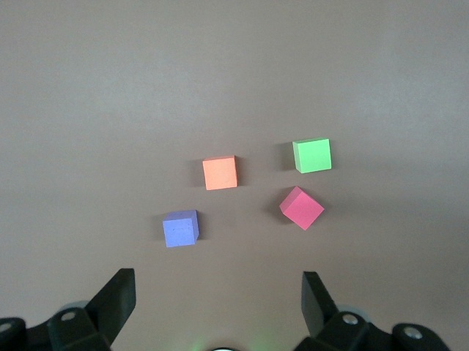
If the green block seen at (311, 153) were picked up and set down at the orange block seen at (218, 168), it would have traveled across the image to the left.
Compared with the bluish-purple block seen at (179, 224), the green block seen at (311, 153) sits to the right in the photo.
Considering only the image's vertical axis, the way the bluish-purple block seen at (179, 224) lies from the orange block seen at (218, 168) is down.
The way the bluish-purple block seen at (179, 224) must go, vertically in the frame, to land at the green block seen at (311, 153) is up.
